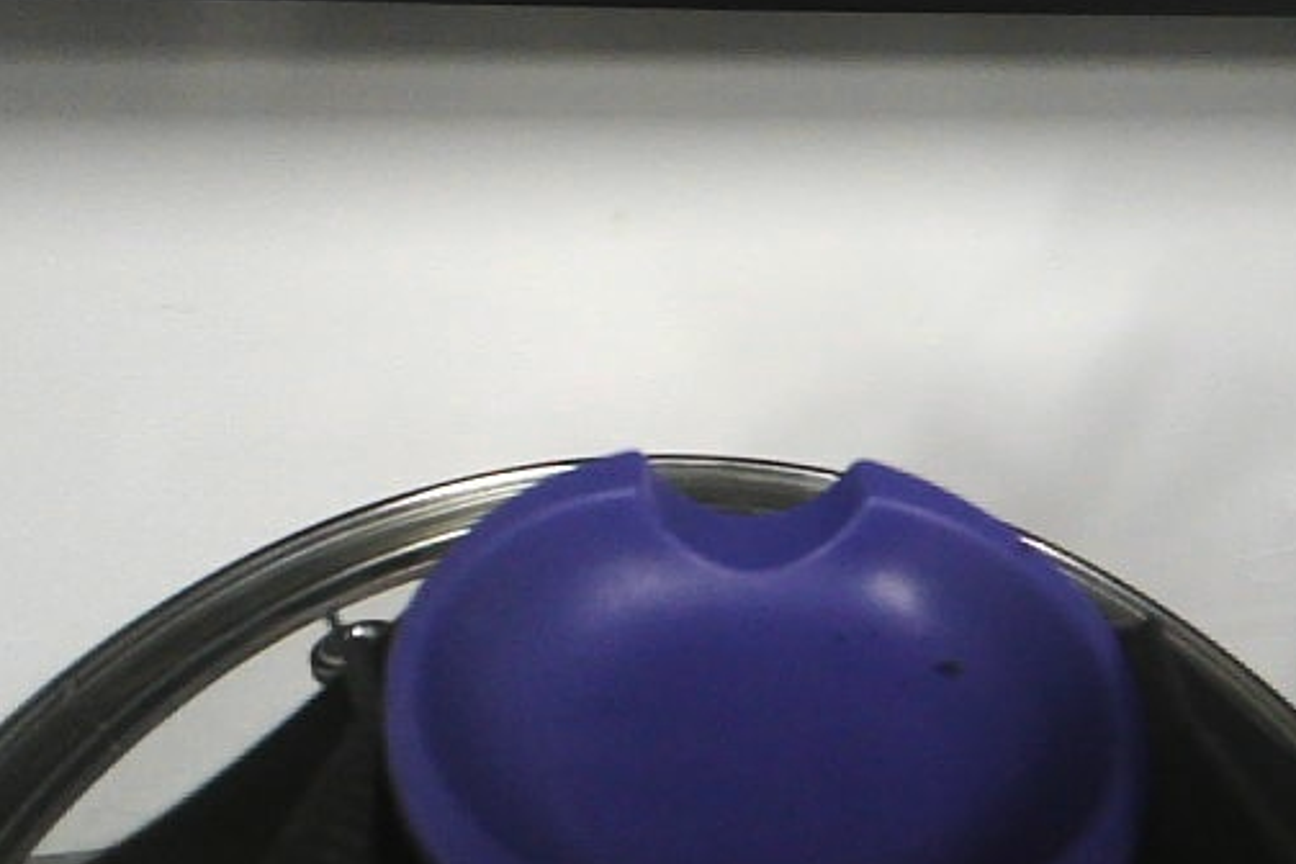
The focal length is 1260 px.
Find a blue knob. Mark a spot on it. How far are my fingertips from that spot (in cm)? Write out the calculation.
Where the fingertips would meet: at (776, 703), depth: about 11.6 cm
Blue knob: at (811, 754), depth: about 10.8 cm
Forward = object depth - fingertip depth = 10.8 - 11.6 = -0.8 cm
Right of the fingertips: about 0.3 cm
Down from the fingertips: about 0.2 cm
Straight-line distance = sqrt(forward^2 + right^2 + down^2) = sqrt((-0.8)^2 + 0.3^2 + 0.2^2) = 0.9 cm
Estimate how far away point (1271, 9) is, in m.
0.348
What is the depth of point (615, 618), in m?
0.114
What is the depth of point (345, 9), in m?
0.353
